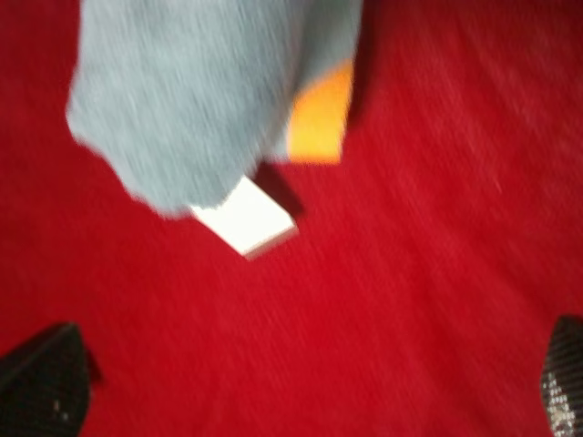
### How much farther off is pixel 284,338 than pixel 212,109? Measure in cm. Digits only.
12.0

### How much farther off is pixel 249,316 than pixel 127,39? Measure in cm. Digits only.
11.7

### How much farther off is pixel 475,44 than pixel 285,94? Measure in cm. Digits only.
4.3

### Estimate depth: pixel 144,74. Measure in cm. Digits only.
19.8

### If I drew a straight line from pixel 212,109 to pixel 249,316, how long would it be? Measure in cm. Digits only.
15.2

